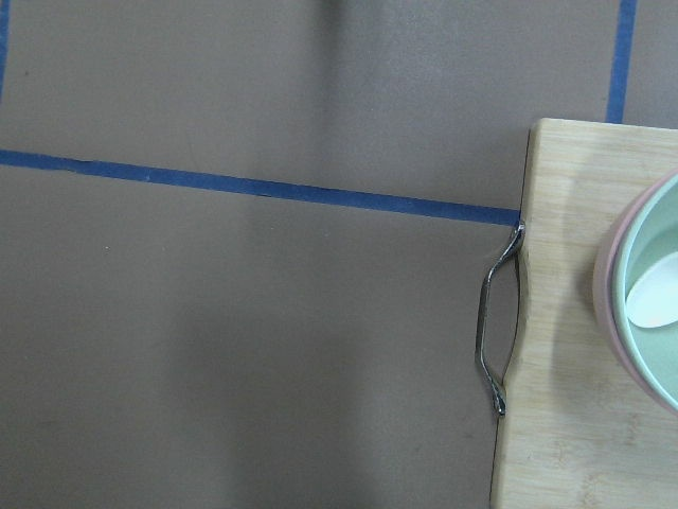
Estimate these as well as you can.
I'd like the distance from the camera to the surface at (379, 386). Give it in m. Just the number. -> 0.31
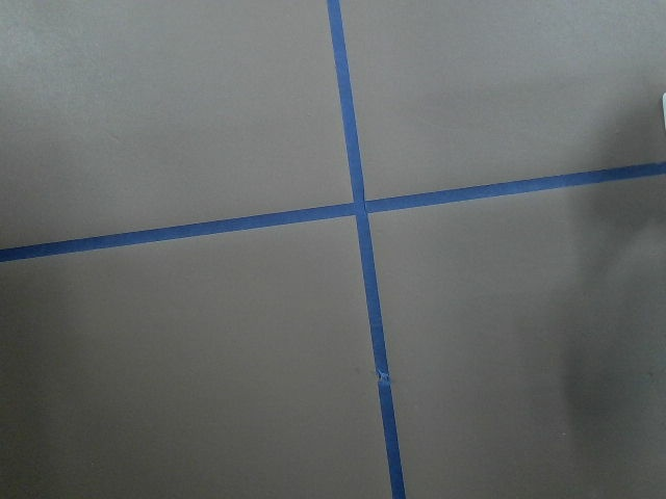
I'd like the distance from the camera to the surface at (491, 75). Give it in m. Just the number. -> 0.38
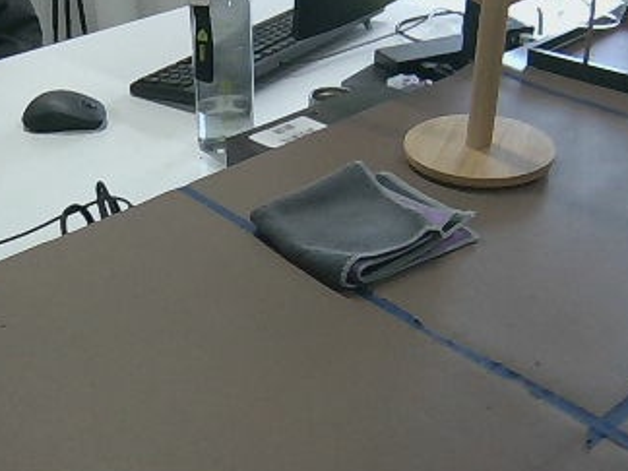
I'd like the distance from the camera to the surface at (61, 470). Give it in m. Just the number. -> 0.49
